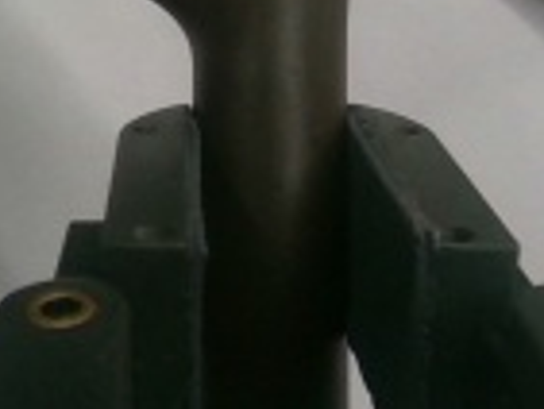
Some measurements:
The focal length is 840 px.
From the camera, how far is the spot at <426, 299>? Use centimetres. -> 7.5 cm
How far is the spot at <395, 333> away from the spot at <329, 310>? Use centimetres. -> 1.3 cm
How far does the spot at <507, 256> lie from the point of view of this shot? Use centimetres. -> 7.4 cm
How far off is the spot at <167, 353> from whoever took this picture? Use centimetres. -> 7.5 cm
Camera distance of the spot at <329, 310>? Use centimetres. -> 9.3 cm
